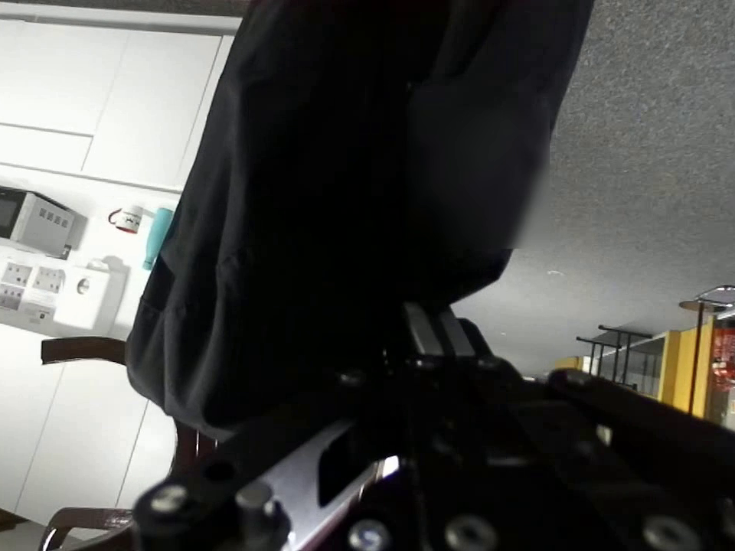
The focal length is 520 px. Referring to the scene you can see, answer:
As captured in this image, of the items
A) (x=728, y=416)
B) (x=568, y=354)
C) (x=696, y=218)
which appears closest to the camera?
(x=696, y=218)

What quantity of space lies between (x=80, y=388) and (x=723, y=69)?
111.72 inches

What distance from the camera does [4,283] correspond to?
8.824ft

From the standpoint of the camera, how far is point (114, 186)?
2.075m

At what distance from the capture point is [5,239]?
231.3 centimetres

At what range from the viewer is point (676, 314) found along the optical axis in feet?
17.808

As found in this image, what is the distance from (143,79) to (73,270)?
1048 millimetres

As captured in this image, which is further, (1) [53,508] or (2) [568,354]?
(2) [568,354]

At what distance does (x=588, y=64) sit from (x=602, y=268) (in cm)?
275.3

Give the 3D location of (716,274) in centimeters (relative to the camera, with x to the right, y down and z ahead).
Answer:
(257.5, -0.9, 411.0)

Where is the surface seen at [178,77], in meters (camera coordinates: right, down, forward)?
(-0.798, -0.836, 2.154)

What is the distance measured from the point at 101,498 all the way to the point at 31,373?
26.04 inches

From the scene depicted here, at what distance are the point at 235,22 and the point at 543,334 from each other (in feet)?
22.885

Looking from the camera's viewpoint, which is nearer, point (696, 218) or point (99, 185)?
point (99, 185)

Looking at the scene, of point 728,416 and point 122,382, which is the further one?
point 728,416

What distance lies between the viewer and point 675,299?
4.983 m

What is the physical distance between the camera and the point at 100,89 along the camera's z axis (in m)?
2.203

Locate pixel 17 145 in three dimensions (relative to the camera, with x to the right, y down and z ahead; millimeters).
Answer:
(-1549, -578, 2202)

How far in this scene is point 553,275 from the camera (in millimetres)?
5047

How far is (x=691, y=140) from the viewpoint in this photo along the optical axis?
98.98 inches

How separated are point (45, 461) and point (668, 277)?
14.702 feet

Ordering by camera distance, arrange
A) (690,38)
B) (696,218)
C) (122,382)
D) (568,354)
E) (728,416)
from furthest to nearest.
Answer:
1. (568,354)
2. (728,416)
3. (696,218)
4. (122,382)
5. (690,38)

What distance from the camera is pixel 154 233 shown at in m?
2.113
